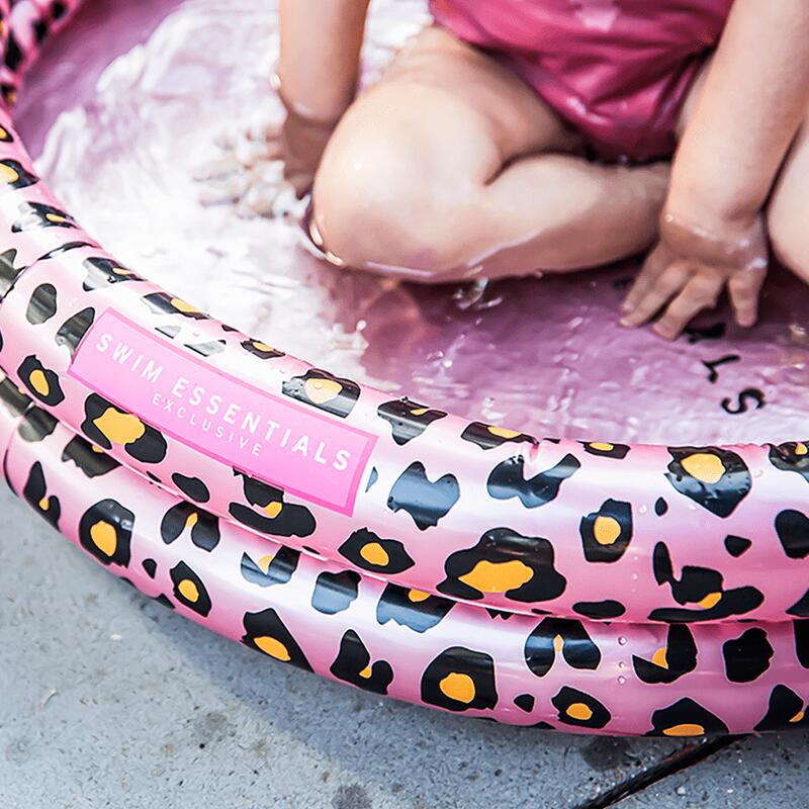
1. Tell me the actual length of the pink label tag at (222, 413). Use metres.
0.155 m
2. Where along the depth axis is the pink label tag at (222, 413), counting from the camera? Use metres.
0.886 m
